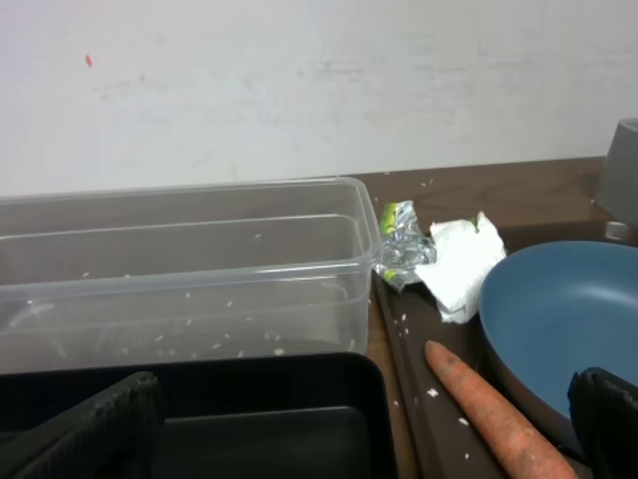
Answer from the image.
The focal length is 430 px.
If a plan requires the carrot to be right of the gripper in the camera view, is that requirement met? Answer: Yes
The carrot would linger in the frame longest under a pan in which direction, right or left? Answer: Right
